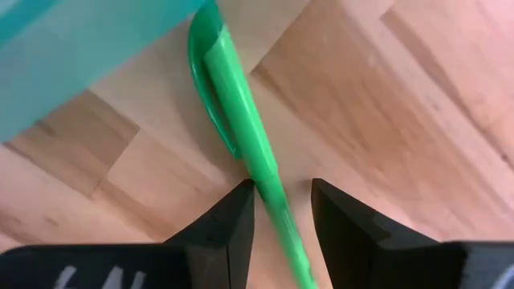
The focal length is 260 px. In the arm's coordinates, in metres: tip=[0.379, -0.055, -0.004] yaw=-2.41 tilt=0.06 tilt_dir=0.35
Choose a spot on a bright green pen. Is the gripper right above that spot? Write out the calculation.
Bright green pen: at (217, 69)
Spot straight below the gripper: (287, 188)
Offset right in the image ≈ -0.027 m
Offset up in the image ≈ 0.048 m
Image right, in the arm's axes = (cos(yaw), sin(yaw)) = (cos(-2.41), sin(-2.41)) = (-0.744, -0.668)
Image up, in the arm's axes = (-sin(yaw), cos(yaw)) = (0.668, -0.744)
Move = offset right × image right + offset up × image up = -0.027 × (-0.744, -0.668) + 0.048 × (0.668, -0.744) = (0.052, -0.018) m
Goal = tip + move = (0.379, -0.055) + (0.052, -0.018) = (0.431, -0.073) m
Length of the move = √(0.052² + (-0.018)²) = 0.055 m
Lined up (within 0.02 m)? 0.055 ≥ 0.02, so no
